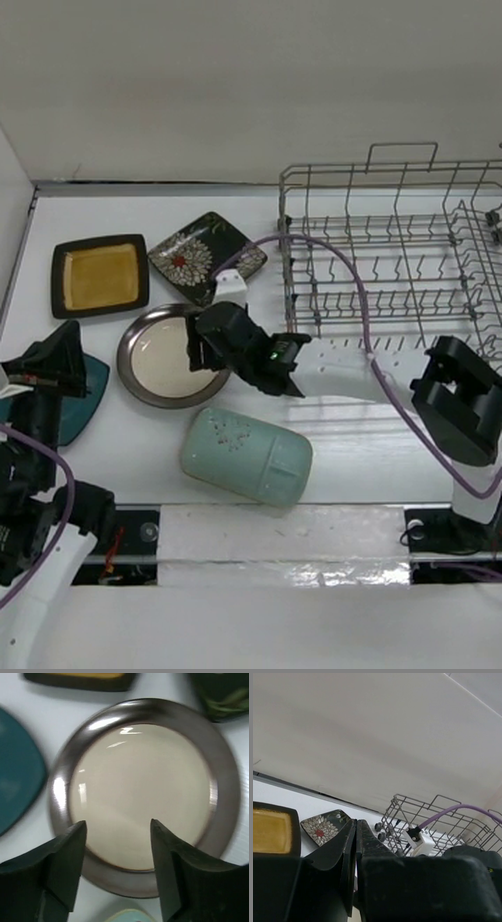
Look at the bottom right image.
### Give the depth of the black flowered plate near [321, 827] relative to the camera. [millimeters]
622 mm

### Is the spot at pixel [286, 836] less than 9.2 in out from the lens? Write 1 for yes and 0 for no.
0

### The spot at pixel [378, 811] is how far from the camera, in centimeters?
91.8 cm

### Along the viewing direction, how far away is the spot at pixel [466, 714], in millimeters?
754 mm

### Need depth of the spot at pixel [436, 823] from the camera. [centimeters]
102.7 cm

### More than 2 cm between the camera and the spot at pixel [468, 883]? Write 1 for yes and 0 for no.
1

